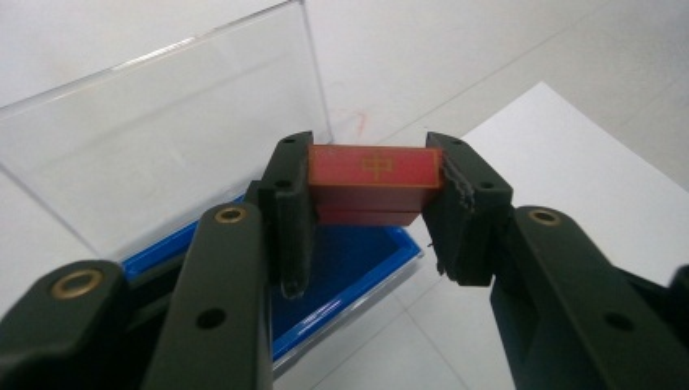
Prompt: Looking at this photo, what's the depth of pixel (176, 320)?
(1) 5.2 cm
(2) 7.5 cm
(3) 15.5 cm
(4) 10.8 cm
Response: 1

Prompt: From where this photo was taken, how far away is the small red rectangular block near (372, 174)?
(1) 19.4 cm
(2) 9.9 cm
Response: 2

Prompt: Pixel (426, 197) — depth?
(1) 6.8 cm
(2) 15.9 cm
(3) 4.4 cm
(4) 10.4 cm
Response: 4

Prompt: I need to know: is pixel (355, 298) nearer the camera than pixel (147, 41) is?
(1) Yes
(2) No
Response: 1

